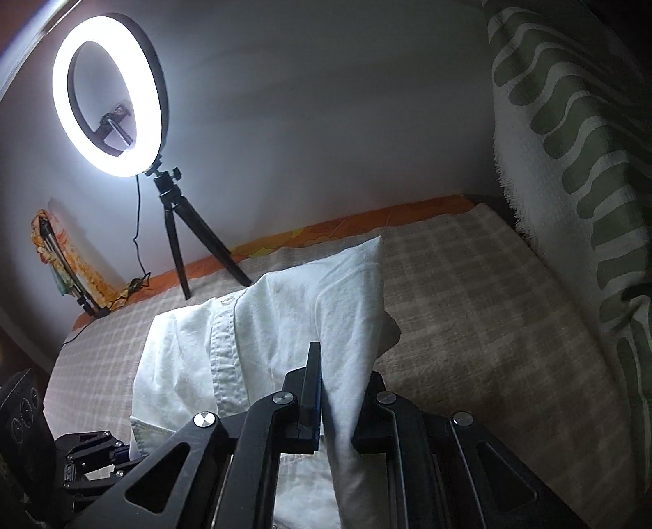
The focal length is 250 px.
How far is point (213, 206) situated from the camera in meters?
0.430

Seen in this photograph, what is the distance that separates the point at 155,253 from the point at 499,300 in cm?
61.9

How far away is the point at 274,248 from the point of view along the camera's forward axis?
44.9cm

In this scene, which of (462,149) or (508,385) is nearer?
(508,385)

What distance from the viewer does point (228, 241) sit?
0.483 m

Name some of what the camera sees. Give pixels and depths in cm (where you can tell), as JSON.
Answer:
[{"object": "green-striped white pillow", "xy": [572, 162]}, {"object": "shirt", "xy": [285, 326]}, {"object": "lit ring light", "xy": [111, 96]}, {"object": "black tripod", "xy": [173, 228], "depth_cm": 34.5}]

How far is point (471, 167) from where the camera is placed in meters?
0.432

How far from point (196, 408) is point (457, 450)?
16.6 centimetres

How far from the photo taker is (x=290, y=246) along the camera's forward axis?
43.8 cm

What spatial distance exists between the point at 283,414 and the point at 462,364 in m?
0.201

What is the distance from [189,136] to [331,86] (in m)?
0.249

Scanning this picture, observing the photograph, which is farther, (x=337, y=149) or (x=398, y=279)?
(x=337, y=149)

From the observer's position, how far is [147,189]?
1.222 ft

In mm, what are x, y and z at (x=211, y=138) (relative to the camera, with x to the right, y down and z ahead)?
(-192, -214, 356)

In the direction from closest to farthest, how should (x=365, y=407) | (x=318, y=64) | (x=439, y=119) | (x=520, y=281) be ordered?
(x=365, y=407) → (x=520, y=281) → (x=318, y=64) → (x=439, y=119)

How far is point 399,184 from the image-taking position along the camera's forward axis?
0.463 metres

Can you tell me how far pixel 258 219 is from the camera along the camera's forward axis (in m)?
0.467

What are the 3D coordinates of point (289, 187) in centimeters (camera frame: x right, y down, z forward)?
(-6.6, -14.1, 44.1)
